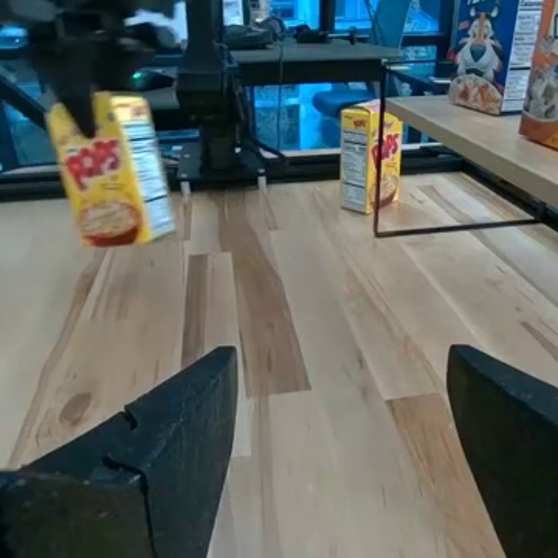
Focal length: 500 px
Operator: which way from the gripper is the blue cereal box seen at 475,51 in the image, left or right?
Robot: right
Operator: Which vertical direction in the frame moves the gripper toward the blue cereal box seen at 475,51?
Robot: up
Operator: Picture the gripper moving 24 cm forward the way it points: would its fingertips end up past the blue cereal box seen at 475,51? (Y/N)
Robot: N
